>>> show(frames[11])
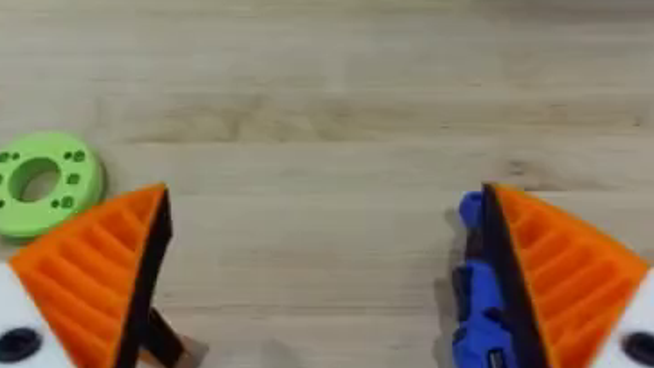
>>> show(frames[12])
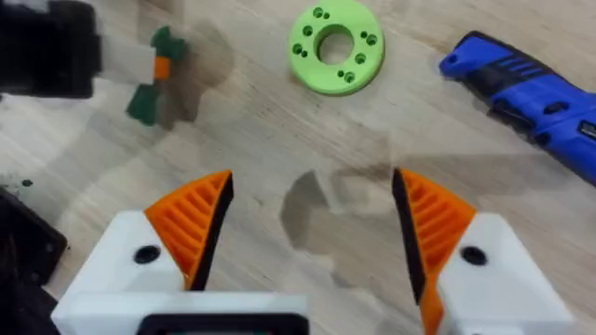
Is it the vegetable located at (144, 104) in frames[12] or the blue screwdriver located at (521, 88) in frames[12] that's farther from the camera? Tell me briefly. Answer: The vegetable.
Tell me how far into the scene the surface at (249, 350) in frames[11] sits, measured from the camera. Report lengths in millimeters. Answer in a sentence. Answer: I'd say 430 millimetres.
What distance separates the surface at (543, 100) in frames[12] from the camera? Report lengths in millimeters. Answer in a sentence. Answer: The camera is 254 millimetres from the surface at (543, 100) in frames[12].
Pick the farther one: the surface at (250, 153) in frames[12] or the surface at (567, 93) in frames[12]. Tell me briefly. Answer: Probably the surface at (250, 153) in frames[12].
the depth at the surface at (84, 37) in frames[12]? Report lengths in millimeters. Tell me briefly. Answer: Looks like 235 millimetres.
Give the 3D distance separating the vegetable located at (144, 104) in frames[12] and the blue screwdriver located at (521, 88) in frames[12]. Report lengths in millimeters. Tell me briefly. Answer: Best guess: 337 millimetres.
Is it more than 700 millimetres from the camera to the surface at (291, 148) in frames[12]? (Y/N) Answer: N
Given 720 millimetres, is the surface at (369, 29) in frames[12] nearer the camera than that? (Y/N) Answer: Y
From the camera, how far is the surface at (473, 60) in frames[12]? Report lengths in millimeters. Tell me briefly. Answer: Around 273 millimetres.
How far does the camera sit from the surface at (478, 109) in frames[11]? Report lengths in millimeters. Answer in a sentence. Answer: It's roughly 517 millimetres from the lens.
